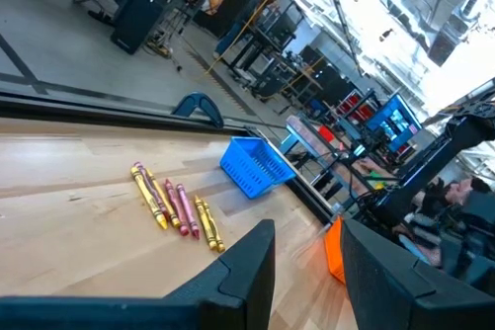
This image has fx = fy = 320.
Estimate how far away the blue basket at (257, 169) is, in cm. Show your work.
Physical span ~ 10.8 cm
Opposite edges: (231, 140), (273, 187)
Apparent span = sqrt((273 - 231)**2 + (187 - 140)**2) = 63 px
Depth = focal length * physical span / apparent span = 320 * 10.8 / 63 = 54.9 cm
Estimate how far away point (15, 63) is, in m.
1.751
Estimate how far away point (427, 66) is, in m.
4.089
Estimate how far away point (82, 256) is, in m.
0.258
